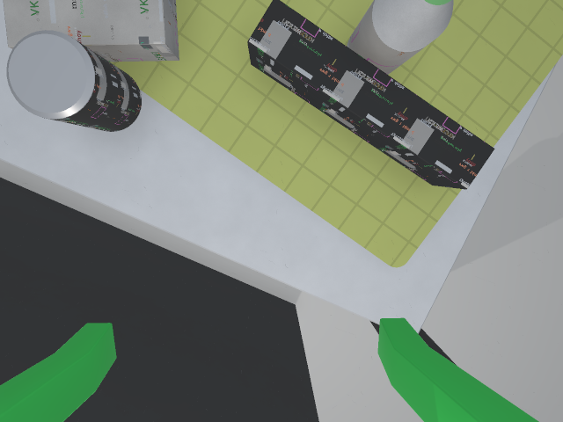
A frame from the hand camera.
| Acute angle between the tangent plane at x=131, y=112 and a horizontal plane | 90 deg |
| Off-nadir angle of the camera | 7 deg |
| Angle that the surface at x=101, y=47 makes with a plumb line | 2 deg |
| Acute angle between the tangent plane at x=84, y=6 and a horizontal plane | 0 deg |
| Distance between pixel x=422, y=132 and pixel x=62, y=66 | 30.2 centimetres |
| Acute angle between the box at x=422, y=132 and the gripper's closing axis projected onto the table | 33 deg |
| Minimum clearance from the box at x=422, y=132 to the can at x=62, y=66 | 12.0 centimetres |
